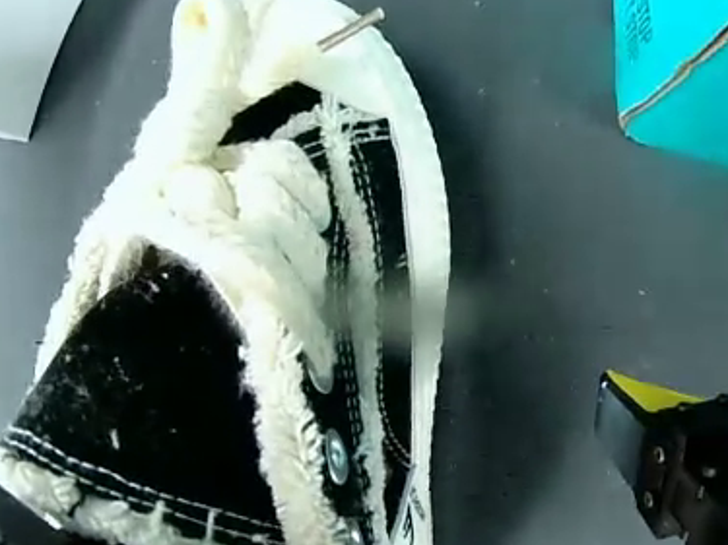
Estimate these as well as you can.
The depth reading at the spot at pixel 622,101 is 11.7 cm.
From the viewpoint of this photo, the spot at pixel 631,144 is 12.5 cm away.
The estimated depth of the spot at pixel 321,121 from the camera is 8.8 cm.
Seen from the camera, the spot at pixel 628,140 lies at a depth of 12.5 cm.
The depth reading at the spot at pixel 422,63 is 14.4 cm.
